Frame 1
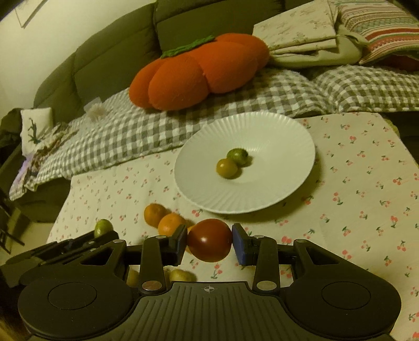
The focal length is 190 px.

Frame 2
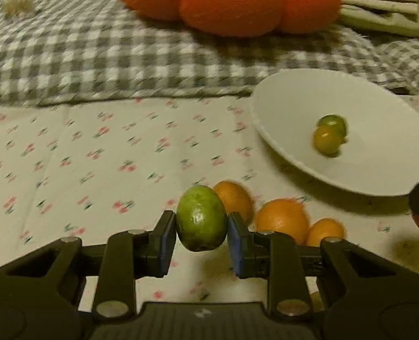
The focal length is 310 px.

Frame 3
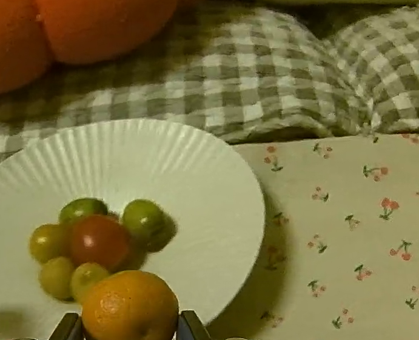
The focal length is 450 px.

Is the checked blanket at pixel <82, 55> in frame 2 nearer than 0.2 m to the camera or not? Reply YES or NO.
NO.

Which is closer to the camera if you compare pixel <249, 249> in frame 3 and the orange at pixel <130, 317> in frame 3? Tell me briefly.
That would be the orange at pixel <130, 317> in frame 3.

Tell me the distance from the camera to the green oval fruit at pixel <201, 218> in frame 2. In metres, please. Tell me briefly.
0.144 m.

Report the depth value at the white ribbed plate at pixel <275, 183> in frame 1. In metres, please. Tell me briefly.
Around 0.247 m.

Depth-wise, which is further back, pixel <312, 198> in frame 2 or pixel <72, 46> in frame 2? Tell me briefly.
Pixel <72, 46> in frame 2, it's more distant.

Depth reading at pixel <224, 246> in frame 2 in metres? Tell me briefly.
The camera is 0.228 m from pixel <224, 246> in frame 2.

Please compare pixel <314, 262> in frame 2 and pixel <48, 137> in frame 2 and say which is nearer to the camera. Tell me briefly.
Pixel <314, 262> in frame 2 is closer to the camera.

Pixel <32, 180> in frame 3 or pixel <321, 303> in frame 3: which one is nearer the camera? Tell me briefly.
Pixel <321, 303> in frame 3 is closer.

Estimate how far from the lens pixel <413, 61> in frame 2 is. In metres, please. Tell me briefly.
0.441 m, roughly.

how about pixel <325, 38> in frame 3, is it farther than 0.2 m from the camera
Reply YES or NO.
YES.

